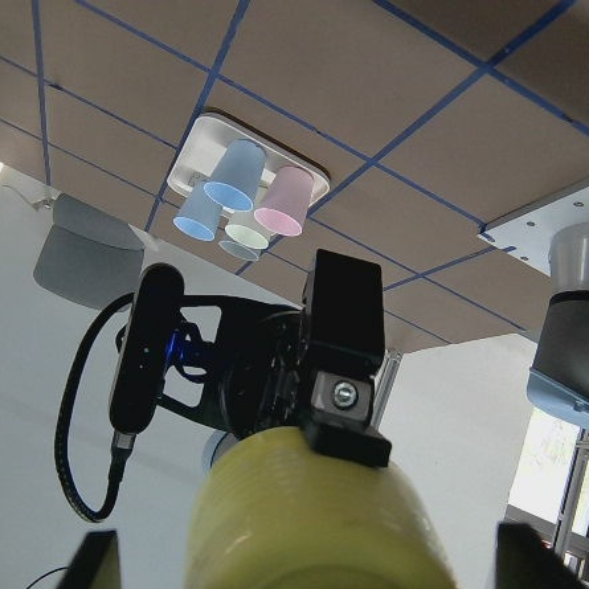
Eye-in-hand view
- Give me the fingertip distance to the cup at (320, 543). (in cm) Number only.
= 0.4
